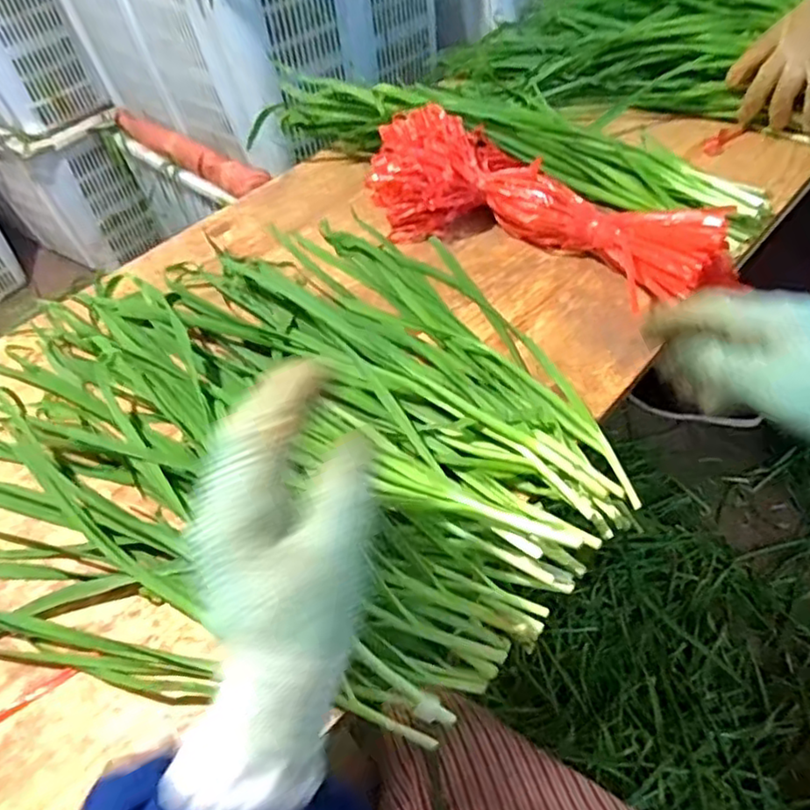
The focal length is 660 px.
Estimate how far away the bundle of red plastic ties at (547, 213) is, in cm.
55.4
